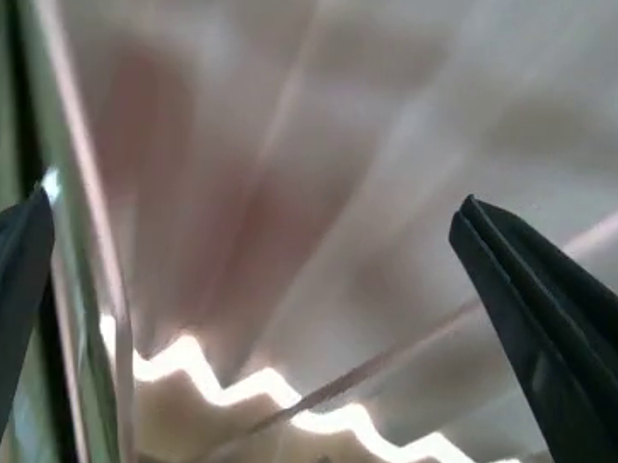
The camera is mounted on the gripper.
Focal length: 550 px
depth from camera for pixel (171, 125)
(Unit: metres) 0.576 metres, roughly.
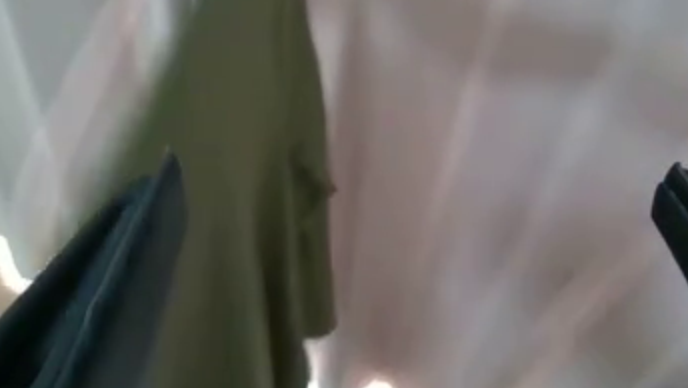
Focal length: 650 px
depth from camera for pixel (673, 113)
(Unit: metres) 0.519 metres, roughly.
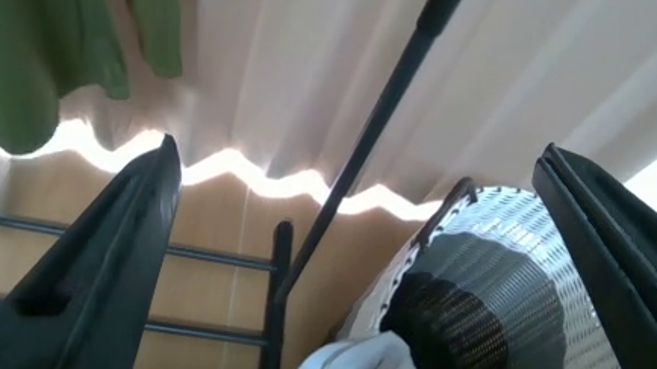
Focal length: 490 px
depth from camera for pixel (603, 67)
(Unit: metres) 0.833 metres, roughly.
